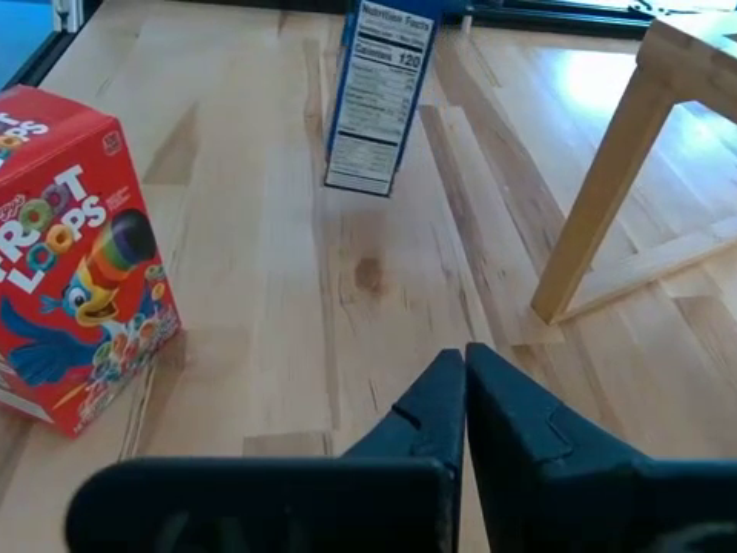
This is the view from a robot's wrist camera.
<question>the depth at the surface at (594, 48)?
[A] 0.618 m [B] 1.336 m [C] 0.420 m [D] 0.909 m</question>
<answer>A</answer>
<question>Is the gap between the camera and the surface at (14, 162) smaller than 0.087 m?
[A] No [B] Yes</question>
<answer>A</answer>
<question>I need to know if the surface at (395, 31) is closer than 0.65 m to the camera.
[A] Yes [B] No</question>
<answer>A</answer>
